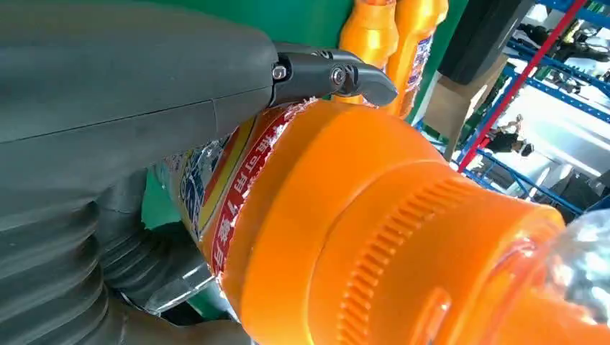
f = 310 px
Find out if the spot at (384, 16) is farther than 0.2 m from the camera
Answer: Yes.
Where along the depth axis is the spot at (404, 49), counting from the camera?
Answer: Somewhere near 0.441 m.
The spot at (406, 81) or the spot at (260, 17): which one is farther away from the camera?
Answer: The spot at (406, 81) is the more distant one.
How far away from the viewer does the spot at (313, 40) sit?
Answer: The camera is 0.369 m from the spot at (313, 40).
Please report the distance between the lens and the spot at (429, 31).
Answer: About 0.431 m.
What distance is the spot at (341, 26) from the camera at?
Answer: The spot at (341, 26) sits about 0.387 m away.
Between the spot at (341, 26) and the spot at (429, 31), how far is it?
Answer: It comes to 0.136 m.
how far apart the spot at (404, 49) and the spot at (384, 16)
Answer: It comes to 0.108 m.
